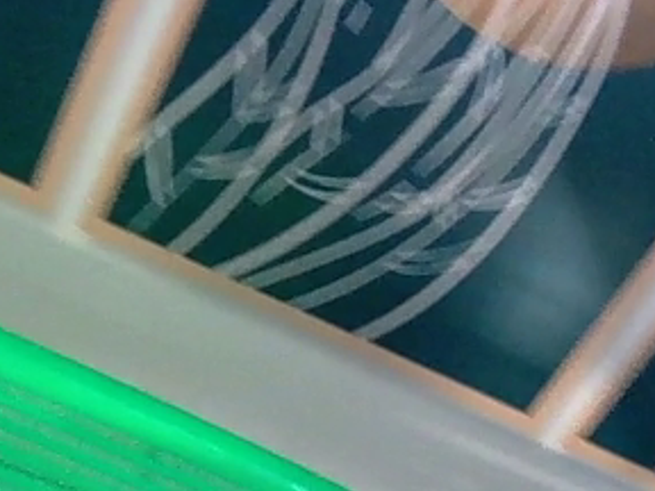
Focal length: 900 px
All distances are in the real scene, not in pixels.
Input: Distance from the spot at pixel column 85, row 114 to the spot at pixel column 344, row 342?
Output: 20.8 cm
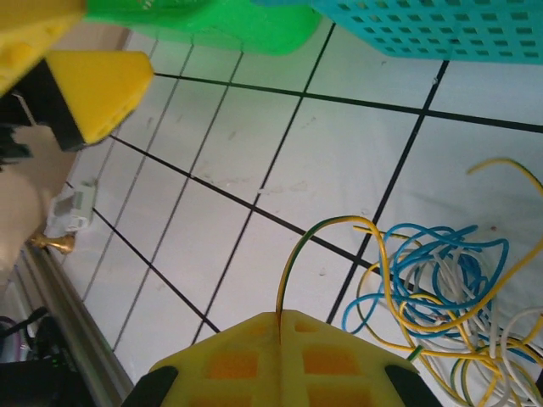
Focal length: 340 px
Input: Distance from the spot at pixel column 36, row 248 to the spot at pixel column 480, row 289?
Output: 61.1 cm
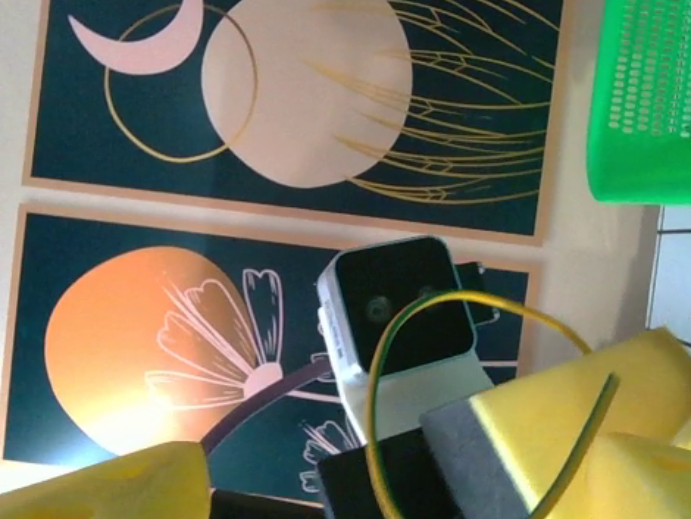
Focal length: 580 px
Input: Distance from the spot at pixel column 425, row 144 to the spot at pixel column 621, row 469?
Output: 62.3 cm
